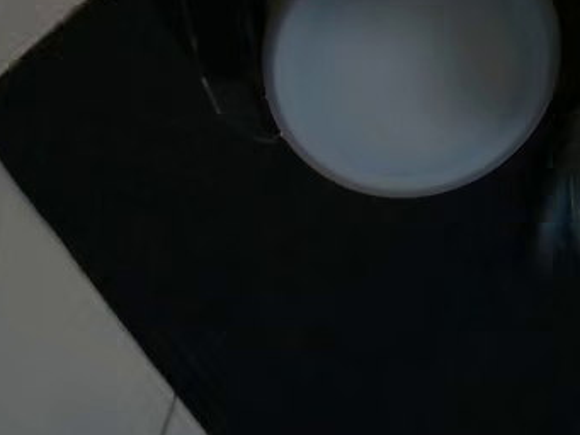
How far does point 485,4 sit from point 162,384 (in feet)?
2.24

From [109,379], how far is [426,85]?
703 millimetres

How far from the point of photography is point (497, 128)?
80mm

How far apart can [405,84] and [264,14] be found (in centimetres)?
1.8

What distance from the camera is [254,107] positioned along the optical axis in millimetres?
87

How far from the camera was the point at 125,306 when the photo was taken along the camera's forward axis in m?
0.73

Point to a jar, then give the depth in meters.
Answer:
(410,53), 0.076 meters

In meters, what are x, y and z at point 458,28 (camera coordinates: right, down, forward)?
(0.019, -0.021, 0.074)

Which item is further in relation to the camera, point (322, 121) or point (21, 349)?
point (21, 349)

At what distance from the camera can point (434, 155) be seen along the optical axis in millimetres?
82

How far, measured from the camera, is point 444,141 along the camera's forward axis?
0.08 metres

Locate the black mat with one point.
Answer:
(471,434)

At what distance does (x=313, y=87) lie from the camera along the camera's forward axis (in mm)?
79

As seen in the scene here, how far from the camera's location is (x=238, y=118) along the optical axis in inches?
3.56

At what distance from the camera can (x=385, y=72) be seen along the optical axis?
77 mm

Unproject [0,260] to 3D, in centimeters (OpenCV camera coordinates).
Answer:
(-31.8, 4.8, 77.6)

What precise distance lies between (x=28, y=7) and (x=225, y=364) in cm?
48.0

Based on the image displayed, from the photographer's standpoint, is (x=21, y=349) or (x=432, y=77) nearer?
(x=432, y=77)
